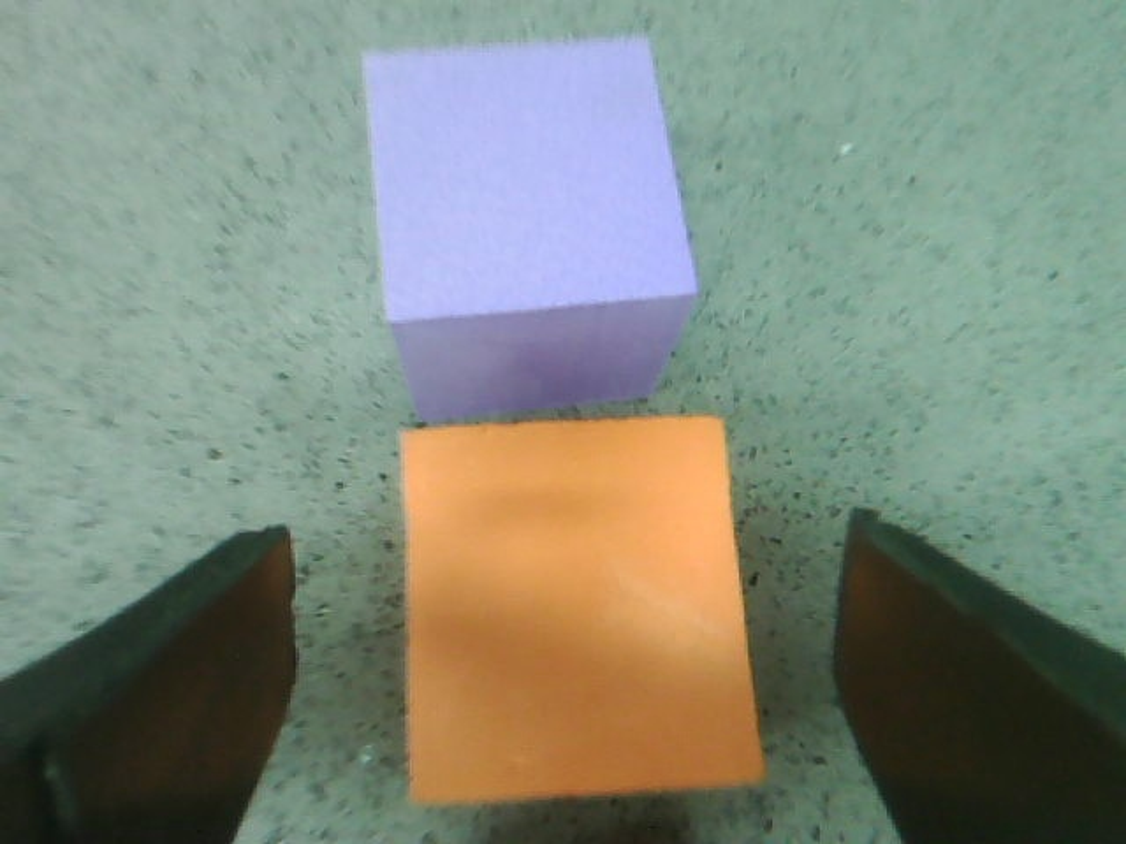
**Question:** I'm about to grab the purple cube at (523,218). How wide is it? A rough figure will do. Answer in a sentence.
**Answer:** Edge to edge, the purple cube at (523,218) spans 6 centimeters.

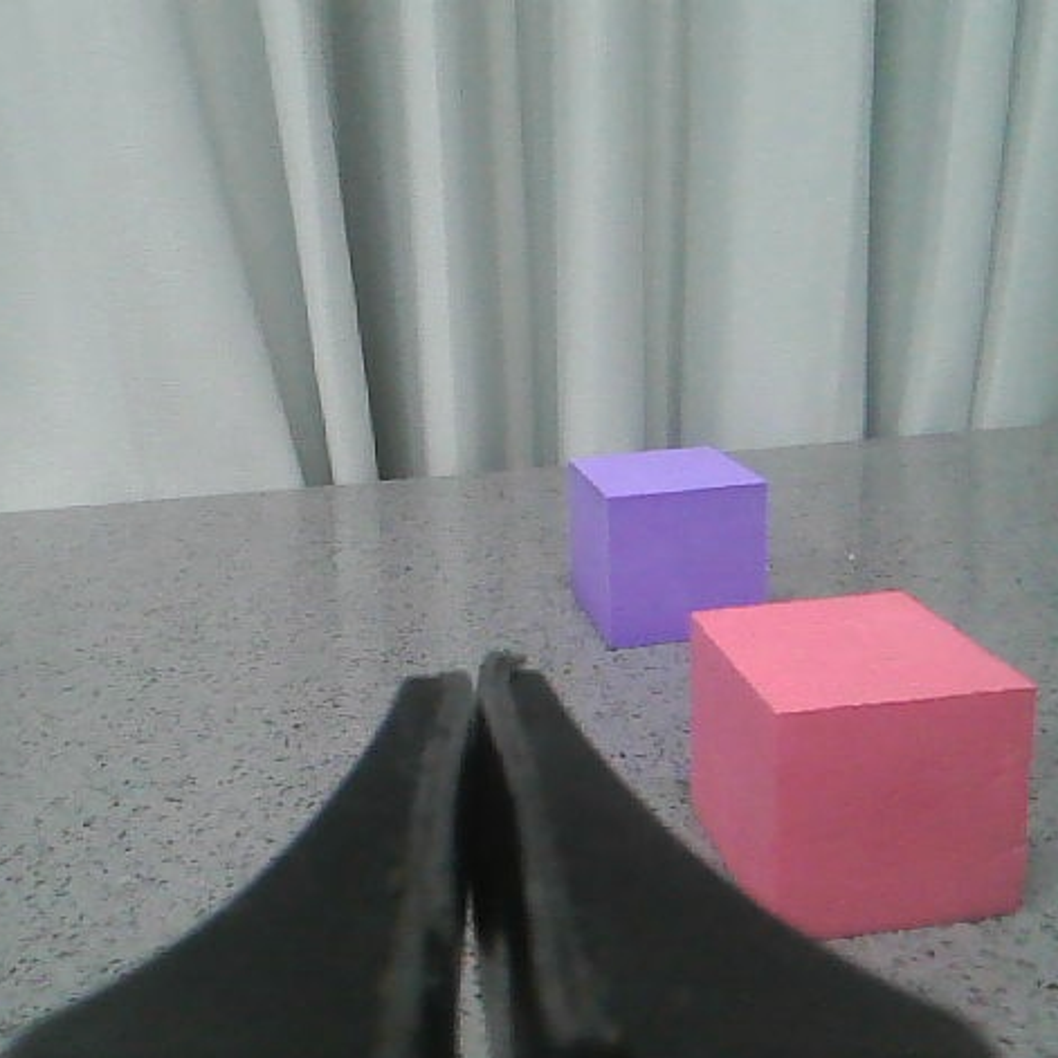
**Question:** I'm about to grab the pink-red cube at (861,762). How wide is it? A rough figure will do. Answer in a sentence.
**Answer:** Edge to edge, the pink-red cube at (861,762) spans 8 centimeters.

